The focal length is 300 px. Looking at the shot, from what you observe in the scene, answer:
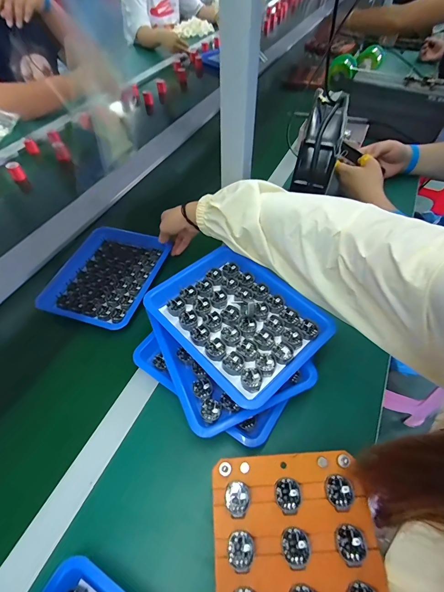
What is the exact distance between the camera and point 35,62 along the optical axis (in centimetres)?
111.5

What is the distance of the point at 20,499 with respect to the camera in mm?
554

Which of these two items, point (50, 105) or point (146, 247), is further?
point (50, 105)

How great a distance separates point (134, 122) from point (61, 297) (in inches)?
32.47

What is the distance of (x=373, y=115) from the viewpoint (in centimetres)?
83.7

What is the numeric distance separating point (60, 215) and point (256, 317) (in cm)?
61.0

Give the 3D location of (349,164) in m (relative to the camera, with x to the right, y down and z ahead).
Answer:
(0.288, -0.296, 0.678)

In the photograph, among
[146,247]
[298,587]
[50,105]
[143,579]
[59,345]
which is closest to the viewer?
[298,587]

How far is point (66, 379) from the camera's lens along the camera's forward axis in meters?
0.73

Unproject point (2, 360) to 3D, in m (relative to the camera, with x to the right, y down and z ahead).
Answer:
(-0.484, 0.142, 0.664)

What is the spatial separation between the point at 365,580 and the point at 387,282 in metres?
0.27

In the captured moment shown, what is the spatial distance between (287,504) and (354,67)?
1.01 m

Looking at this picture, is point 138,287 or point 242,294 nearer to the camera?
point 242,294

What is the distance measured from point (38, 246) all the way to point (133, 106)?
0.63m

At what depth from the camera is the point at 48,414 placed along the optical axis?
67.4cm

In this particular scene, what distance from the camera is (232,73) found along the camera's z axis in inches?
14.31

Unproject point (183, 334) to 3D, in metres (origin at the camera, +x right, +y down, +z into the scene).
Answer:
(-0.052, 0.053, 0.410)

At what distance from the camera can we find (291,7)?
6.696ft

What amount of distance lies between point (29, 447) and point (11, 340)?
0.24 meters

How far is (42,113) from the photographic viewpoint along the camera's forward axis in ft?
3.31

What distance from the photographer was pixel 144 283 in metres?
0.55

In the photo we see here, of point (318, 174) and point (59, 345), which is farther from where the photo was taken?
point (59, 345)

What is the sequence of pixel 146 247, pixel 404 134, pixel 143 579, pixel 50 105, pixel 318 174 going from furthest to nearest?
1. pixel 50 105
2. pixel 404 134
3. pixel 146 247
4. pixel 318 174
5. pixel 143 579
